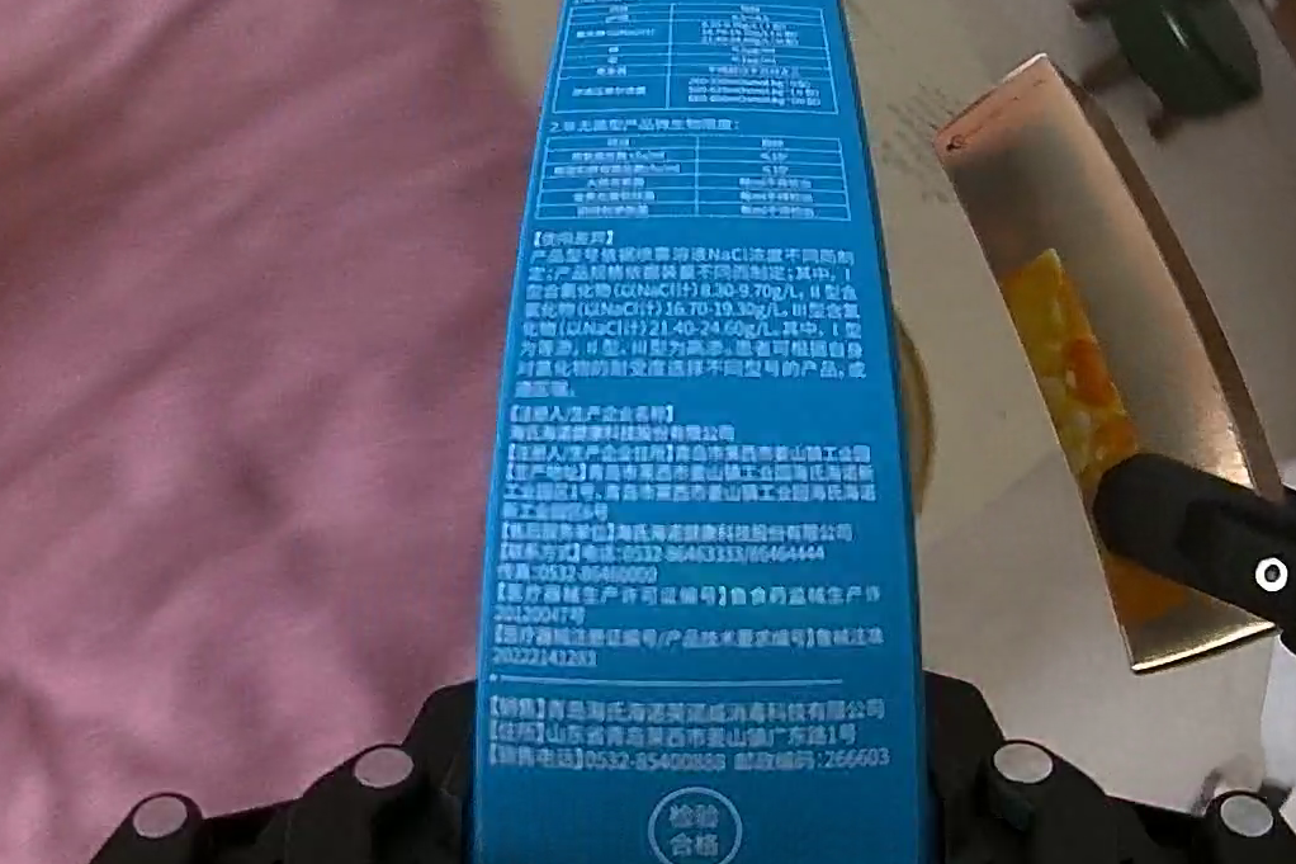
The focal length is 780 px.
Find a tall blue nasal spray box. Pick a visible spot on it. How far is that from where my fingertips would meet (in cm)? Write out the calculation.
Where the fingertips would meet: at (701, 630), depth: about 13.1 cm
Tall blue nasal spray box: at (699, 468), depth: about 8.1 cm
Forward = object depth - fingertip depth = 8.1 - 13.1 = -5.0 cm
Right of the fingertips: about 0.0 cm
Down from the fingertips: about -3.0 cm
Total distance = sqrt(forward^2 + right^2 + down^2) = sqrt((-5.0)^2 + 0.0^2 + (-3.0)^2) = 5.8 cm
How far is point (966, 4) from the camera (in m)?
1.089
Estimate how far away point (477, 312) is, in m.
0.231
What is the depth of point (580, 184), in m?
0.095
